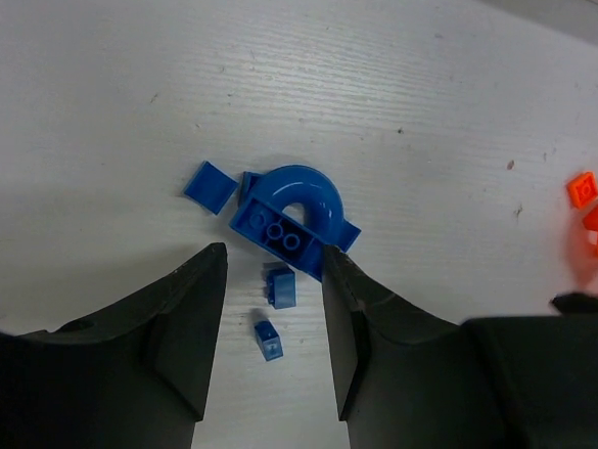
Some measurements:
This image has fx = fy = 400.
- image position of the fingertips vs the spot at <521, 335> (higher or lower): higher
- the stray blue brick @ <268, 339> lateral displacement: left: 0.005 metres
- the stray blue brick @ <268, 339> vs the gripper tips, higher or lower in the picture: lower
